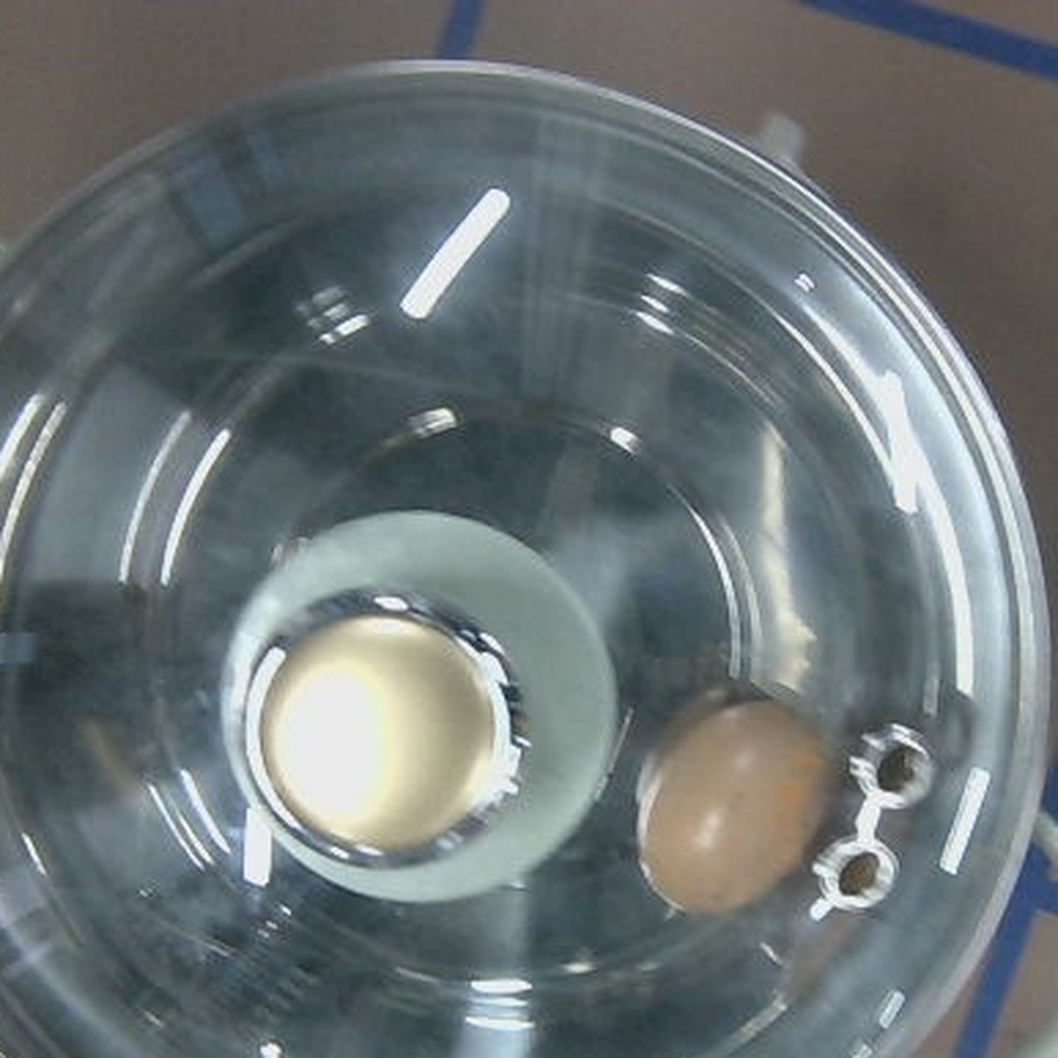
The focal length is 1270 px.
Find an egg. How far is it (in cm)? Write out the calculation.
Position in the image: (733, 796)
Edges: (735, 703), (735, 908)
Span in pixels = 908 − 703 = 205 px
Real span ≈ 5.2 cm
Distance from the camera = focal length × real span / span in pixels = 1270 × 5.2 / 205 = 32.2 cm
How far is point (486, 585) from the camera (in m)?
0.214
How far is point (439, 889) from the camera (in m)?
0.218
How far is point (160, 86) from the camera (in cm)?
37.5
